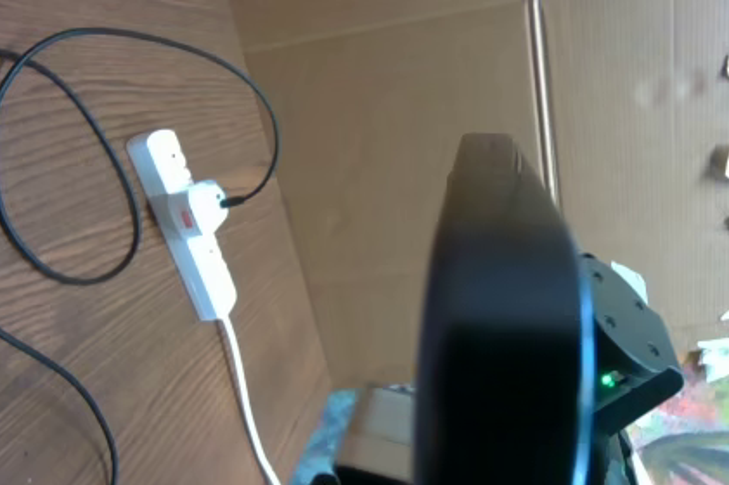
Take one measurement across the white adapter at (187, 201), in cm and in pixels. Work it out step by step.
Actual size ~ 20.6 cm
Opposite edges: (157, 130), (233, 306)
Size in the image = sqrt((233 - 157)**2 + (306 - 130)**2) = 192 px
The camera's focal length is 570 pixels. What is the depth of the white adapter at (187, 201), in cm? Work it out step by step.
Depth = focal length * actual size / size in the image = 570 * 20.6 / 192 = 61.2 cm
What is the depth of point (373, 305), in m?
1.008
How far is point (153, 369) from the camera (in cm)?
54.0
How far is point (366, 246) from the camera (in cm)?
96.5
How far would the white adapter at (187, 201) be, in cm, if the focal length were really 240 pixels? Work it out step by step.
Depth = focal length * actual size / size in the image = 240 * 20.6 / 192 = 25.8 cm
